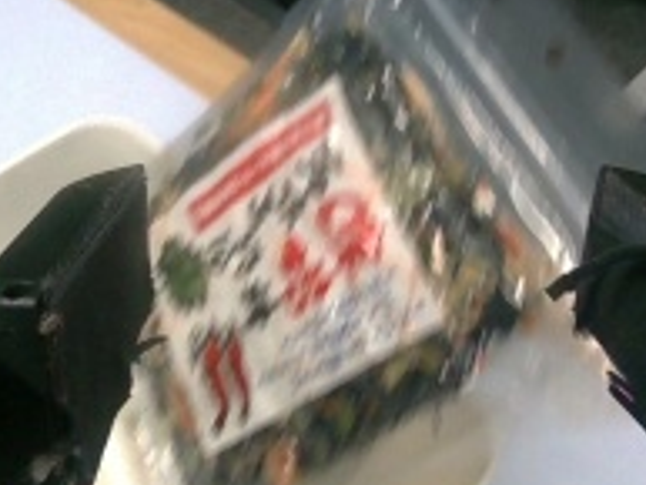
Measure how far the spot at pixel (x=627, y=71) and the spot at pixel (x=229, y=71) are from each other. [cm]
Roughly 125.2 cm.
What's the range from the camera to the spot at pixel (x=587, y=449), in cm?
Roughly 36.7 cm.
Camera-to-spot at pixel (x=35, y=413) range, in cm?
Roughly 7.3 cm.
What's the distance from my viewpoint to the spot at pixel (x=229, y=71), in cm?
Roughly 52.7 cm.
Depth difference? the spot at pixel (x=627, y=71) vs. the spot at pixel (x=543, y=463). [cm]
Roughly 117.1 cm.
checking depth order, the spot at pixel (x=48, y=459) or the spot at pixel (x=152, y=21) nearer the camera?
The spot at pixel (x=48, y=459).
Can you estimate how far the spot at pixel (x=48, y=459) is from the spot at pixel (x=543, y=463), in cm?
Roughly 32.6 cm.
